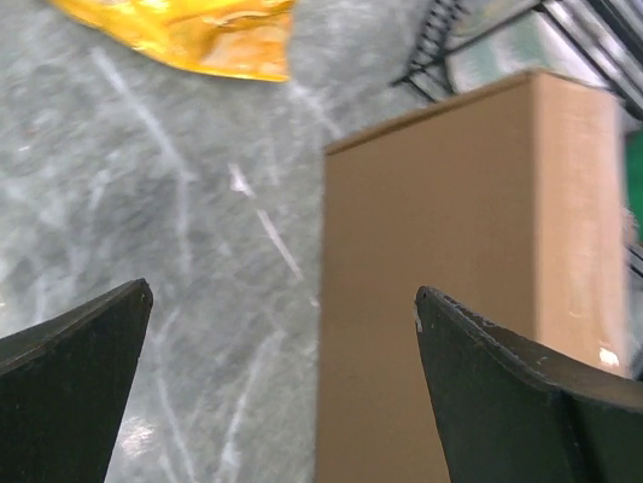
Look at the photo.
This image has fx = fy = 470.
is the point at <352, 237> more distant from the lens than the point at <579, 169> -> Yep
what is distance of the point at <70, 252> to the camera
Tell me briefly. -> Approximately 10.9 inches.
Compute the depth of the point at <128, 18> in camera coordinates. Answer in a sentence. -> It's about 11.0 inches away.
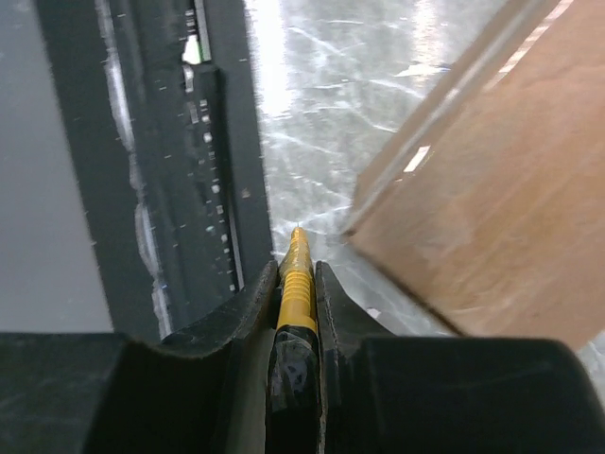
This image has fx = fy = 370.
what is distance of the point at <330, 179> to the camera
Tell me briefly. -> Approximately 10.7 inches.
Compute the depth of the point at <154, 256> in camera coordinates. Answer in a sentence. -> It's about 11.8 inches away.
